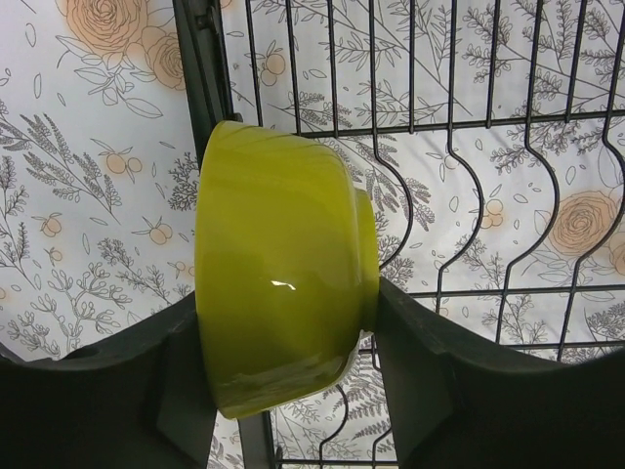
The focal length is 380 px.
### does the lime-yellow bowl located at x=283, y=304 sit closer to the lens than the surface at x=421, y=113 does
Yes

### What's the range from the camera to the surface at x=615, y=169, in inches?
About 8.0 inches

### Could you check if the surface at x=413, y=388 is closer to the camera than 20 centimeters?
Yes

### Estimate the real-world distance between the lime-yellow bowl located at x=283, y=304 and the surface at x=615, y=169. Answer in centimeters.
About 20.7 centimeters

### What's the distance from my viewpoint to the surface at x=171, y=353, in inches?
About 3.2 inches

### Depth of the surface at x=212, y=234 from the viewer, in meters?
About 0.103 meters

